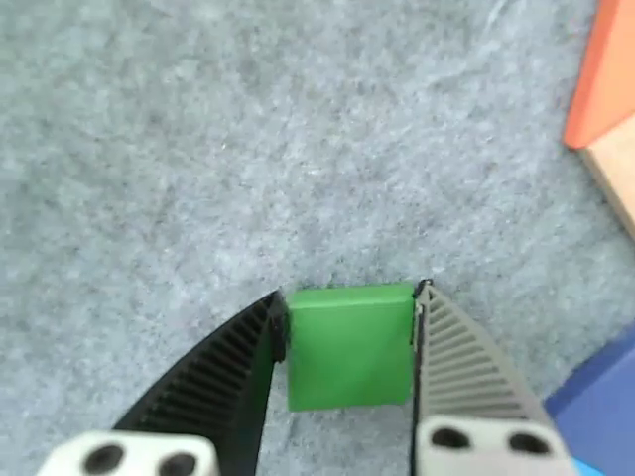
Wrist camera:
- the carpet at x=249, y=149 vs the surface at x=30, y=388, which is further away
- The surface at x=30, y=388.
- How far is the carpet at x=249, y=149 away from the surface at x=30, y=388 in metres?
- 0.112m.
- Say the depth of the surface at x=394, y=133. I need it in metres.
- 0.110m.
- How far away does the surface at x=386, y=246 sit from the point where this was shot in metres?
- 0.122m.
- Camera-to-surface at x=587, y=427 range in metres?
- 0.135m.
- Are the camera and the surface at x=396, y=78 more than 0.07m apart? Reply YES or NO.
- YES.
